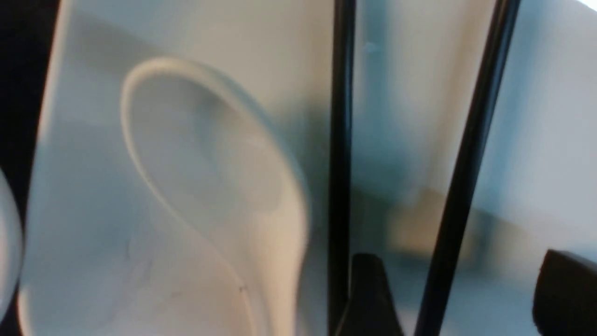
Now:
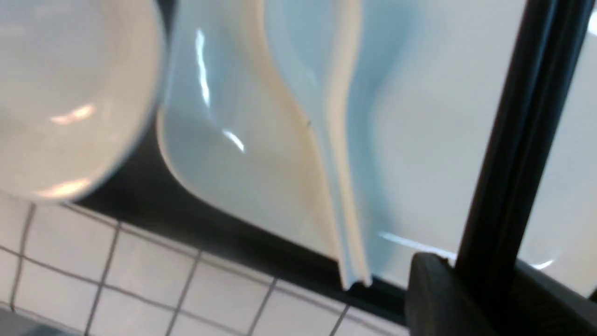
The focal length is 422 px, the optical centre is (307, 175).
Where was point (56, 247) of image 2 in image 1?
out of view
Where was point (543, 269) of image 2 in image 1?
out of view
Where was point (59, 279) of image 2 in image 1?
out of view
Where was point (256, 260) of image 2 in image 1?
out of view
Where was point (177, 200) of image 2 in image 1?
out of view
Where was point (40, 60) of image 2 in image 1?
out of view
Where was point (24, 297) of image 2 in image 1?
out of view
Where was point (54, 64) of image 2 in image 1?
out of view
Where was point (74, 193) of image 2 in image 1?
out of view
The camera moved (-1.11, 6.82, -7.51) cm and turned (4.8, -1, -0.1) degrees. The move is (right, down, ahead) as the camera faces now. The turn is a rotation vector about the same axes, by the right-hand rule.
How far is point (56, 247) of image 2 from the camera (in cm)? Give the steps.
Same point in image 1: out of view, so can't triangulate
Estimated depth ≈ 24.2 cm
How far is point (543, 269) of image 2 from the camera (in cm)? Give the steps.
Same point in image 1: out of view, so can't triangulate
Estimated depth ≈ 22.9 cm
